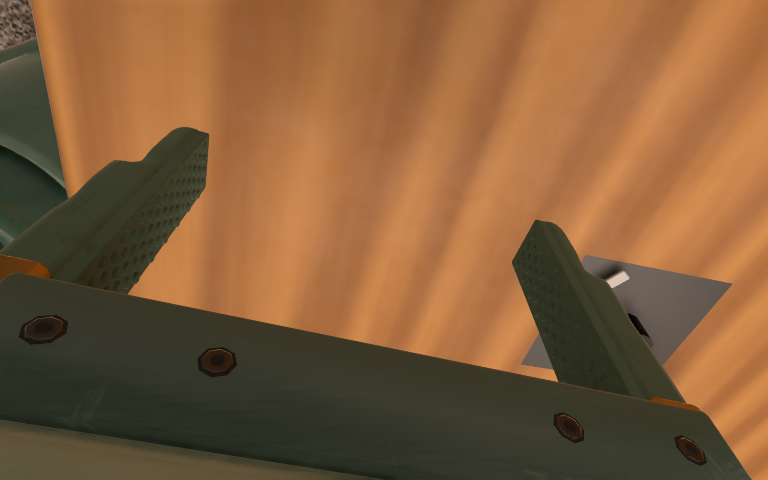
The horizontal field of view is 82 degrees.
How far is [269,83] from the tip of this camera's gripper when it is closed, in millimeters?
88

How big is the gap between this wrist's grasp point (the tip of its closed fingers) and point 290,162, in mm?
84

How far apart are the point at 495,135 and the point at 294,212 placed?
0.11 m

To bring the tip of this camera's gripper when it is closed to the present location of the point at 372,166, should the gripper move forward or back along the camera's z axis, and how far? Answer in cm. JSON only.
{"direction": "forward", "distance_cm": 6.8}

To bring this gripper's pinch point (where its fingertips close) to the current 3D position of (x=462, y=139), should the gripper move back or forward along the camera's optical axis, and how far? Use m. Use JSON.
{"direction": "forward", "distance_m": 0.061}

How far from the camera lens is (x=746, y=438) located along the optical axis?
0.35 metres

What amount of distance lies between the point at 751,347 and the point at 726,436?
0.339ft

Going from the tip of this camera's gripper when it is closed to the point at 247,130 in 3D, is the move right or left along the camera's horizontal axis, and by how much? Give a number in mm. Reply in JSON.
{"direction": "left", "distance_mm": 61}

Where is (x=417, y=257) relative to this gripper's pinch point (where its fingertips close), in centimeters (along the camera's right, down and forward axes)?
(2.2, 2.2, 10.0)

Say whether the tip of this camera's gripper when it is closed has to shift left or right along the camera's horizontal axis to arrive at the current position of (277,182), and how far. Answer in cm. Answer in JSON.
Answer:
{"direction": "left", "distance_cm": 5.1}

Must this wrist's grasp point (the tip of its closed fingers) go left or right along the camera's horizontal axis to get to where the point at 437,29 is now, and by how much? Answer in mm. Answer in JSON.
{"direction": "right", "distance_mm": 26}

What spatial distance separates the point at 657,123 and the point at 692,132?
0.02m

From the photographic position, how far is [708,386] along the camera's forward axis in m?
0.31

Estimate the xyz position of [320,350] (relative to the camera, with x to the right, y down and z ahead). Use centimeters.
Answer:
(-0.9, 1.6, 6.4)

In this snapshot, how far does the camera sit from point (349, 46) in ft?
0.62

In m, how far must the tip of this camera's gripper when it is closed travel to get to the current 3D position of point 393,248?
0.10

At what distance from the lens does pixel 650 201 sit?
0.759ft

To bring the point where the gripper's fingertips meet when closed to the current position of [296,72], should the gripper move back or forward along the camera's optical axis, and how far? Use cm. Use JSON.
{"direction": "forward", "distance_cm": 4.4}

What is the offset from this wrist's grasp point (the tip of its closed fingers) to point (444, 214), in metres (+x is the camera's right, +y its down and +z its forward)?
(0.035, -0.001, 0.084)

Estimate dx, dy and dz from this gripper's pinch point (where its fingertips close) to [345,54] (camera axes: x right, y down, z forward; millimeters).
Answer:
(-13, -67, 39)
